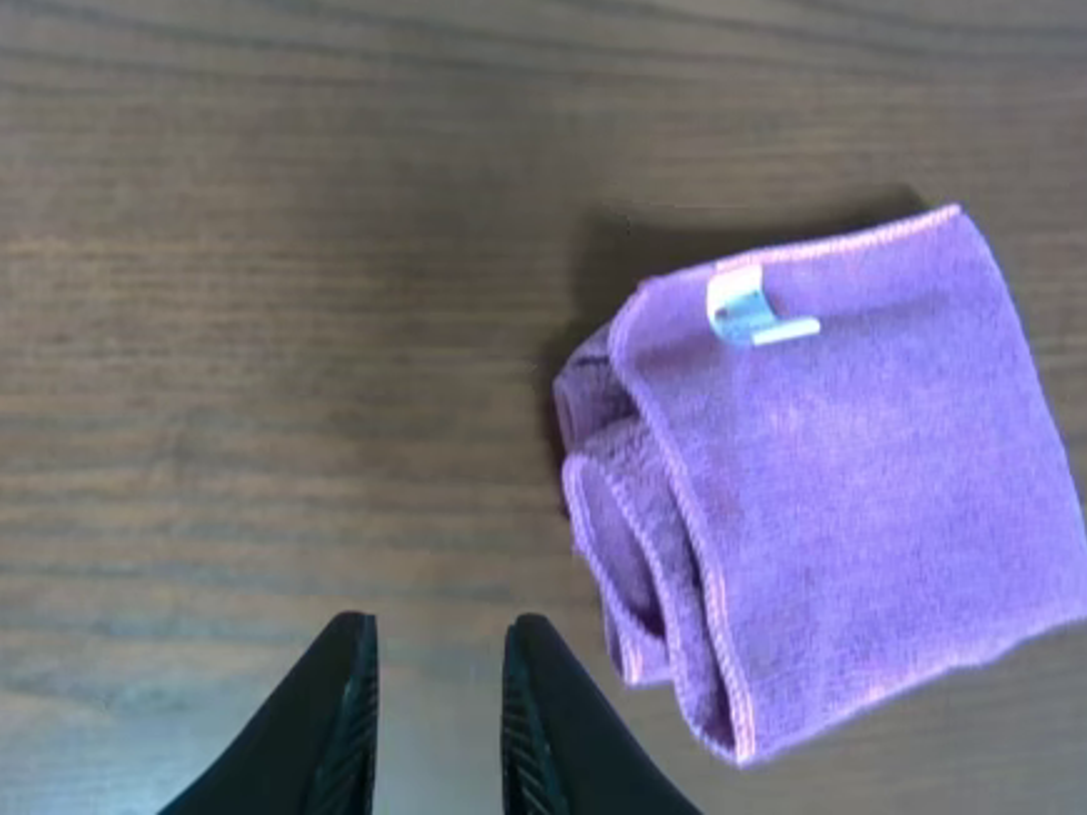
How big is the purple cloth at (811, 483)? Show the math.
Real span ≈ 14.3 cm
Edge pixels: (587, 559), (1044, 406)
Span in pixels = √((1044 − 587)² + (559 − 406)²) = 482 px
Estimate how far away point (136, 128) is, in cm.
26.1
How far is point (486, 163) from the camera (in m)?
0.272
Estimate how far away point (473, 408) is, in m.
0.253
